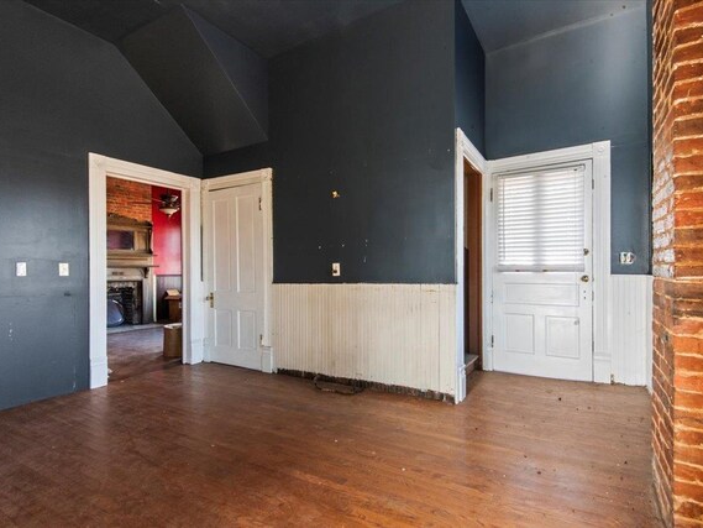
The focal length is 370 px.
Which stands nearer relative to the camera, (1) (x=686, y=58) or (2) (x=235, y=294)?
(1) (x=686, y=58)

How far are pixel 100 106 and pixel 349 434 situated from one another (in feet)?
13.1

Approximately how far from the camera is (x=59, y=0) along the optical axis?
340cm

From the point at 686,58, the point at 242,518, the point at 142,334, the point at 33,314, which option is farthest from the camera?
the point at 142,334

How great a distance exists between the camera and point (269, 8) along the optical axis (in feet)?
11.4

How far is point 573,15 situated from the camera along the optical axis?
11.7ft

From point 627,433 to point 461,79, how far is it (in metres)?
3.09

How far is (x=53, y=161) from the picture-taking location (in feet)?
11.7

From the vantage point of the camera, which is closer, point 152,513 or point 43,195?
point 152,513

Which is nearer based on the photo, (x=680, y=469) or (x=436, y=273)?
(x=680, y=469)

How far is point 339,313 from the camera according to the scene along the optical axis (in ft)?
12.4

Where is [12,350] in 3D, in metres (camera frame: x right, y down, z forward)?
(-2.88, 0.74, 3.31)

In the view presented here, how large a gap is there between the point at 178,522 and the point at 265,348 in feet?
8.56

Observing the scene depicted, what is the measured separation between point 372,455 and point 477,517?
740 mm

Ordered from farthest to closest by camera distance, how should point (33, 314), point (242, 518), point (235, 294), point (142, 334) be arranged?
1. point (142, 334)
2. point (235, 294)
3. point (33, 314)
4. point (242, 518)

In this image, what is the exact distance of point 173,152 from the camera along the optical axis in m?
4.55

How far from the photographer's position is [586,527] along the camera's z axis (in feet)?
5.22

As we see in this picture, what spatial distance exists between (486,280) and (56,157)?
4.44 metres

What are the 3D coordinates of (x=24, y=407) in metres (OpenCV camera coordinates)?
(-2.76, 1.21, 3.28)

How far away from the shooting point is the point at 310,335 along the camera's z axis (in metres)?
3.97

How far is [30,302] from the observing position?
3409mm

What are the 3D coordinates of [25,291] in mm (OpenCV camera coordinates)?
(-2842, 237, 3388)

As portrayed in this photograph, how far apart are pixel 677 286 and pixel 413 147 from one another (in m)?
2.38
